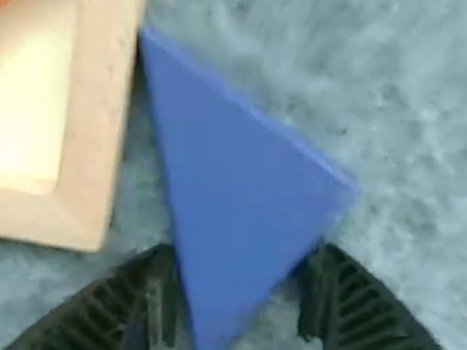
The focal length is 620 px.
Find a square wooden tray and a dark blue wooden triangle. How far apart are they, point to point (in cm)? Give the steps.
Square wooden tray: pixel (115, 20), depth: about 10.1 cm
Dark blue wooden triangle: pixel (238, 181), depth: about 10.7 cm
Difference across the image: about 3.3 cm
Depth difference = 10.7 - 10.1 = 0.6 cm
Distance = sqrt(difference across the image^2 + depth difference^2) = sqrt(3.3^2 + 0.6^2) = 3.4 cm
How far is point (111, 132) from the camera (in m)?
0.105
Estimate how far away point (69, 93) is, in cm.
10.4
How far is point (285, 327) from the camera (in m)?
0.125
